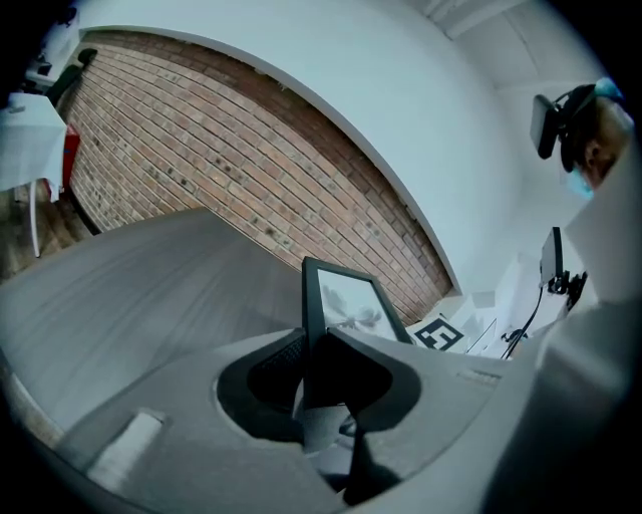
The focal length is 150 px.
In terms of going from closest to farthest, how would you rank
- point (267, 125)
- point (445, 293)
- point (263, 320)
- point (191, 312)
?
point (191, 312)
point (263, 320)
point (267, 125)
point (445, 293)

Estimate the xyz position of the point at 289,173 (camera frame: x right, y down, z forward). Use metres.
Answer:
(-0.138, -0.386, 0.657)

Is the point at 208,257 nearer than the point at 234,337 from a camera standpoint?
No

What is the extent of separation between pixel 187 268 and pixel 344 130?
781mm

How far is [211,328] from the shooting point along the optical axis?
253 millimetres

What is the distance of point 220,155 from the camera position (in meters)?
0.56

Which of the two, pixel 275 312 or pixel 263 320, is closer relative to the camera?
pixel 263 320

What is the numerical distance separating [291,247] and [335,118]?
645 millimetres

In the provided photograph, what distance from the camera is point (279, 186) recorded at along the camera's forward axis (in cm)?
67.0

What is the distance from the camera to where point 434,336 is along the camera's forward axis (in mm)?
165

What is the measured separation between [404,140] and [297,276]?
0.85m

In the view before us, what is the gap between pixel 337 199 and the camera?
74.3 centimetres

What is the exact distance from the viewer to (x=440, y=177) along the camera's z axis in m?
0.65

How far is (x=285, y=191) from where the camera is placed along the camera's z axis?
2.242ft

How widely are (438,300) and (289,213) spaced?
1566 millimetres

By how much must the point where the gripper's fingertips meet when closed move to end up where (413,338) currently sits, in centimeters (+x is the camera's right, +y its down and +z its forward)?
(12.2, 6.1, 6.4)

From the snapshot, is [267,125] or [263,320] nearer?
[263,320]

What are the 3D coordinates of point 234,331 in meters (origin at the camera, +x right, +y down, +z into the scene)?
(-0.187, 0.169, 0.291)

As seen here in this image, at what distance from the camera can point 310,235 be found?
30.92 inches

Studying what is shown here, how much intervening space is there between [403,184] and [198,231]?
89.1cm

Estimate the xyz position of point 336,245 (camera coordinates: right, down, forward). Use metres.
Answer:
(0.098, -0.055, 0.834)

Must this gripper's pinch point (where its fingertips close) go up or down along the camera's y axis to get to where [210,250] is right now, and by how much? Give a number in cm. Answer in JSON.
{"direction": "up", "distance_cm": 7.0}

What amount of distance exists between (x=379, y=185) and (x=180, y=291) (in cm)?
92.2

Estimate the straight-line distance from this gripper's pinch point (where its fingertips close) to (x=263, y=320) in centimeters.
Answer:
33.9

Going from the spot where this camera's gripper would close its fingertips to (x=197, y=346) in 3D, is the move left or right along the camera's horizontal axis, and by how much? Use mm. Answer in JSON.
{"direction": "left", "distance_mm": 225}

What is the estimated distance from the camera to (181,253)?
33.0 centimetres

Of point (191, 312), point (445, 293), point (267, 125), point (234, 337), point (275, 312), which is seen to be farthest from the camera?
point (445, 293)
